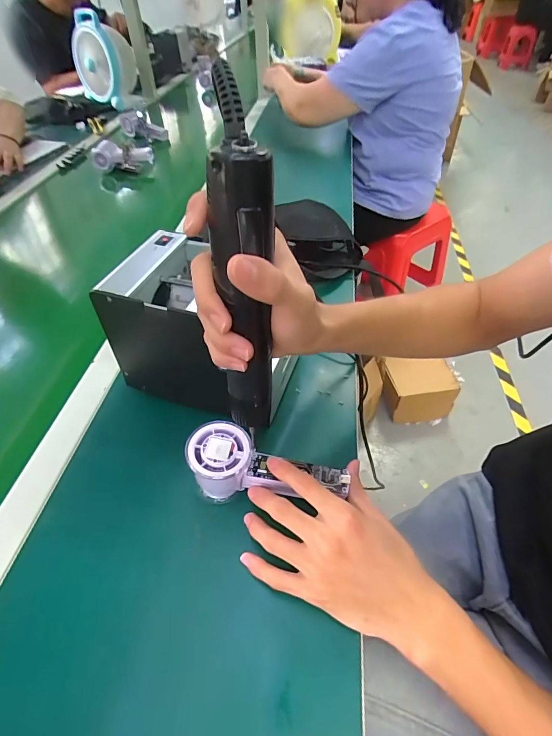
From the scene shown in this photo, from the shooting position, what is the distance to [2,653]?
291mm

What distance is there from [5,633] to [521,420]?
1503 millimetres

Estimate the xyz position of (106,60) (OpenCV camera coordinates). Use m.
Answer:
(-0.667, -1.207, 1.496)

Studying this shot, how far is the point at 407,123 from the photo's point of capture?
109.7 cm

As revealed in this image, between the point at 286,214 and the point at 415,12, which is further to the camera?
the point at 415,12

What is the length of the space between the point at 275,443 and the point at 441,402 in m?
1.040

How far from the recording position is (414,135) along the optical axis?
112.6 cm

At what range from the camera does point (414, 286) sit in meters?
1.658

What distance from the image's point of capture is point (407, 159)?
1.171m

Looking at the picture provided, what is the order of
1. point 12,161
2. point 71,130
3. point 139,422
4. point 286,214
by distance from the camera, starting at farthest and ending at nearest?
1. point 71,130
2. point 12,161
3. point 286,214
4. point 139,422

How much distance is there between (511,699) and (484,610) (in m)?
0.163

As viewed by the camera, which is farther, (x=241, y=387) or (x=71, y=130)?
(x=71, y=130)

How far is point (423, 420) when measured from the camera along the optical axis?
1.333 metres

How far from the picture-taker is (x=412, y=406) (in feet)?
4.205

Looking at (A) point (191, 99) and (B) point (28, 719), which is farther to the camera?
(A) point (191, 99)

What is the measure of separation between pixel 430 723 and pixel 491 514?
0.699 ft

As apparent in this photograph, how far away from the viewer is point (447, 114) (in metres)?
1.122

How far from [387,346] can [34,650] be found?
0.384 metres

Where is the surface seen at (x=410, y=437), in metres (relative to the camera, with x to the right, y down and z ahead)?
(0.471, 0.242, 1.333)

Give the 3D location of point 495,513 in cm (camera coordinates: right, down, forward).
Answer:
(25.6, 16.9, 44.4)

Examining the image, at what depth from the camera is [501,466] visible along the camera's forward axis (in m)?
0.477

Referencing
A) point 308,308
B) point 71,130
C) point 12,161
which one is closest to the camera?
point 308,308

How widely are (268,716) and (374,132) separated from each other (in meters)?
1.298
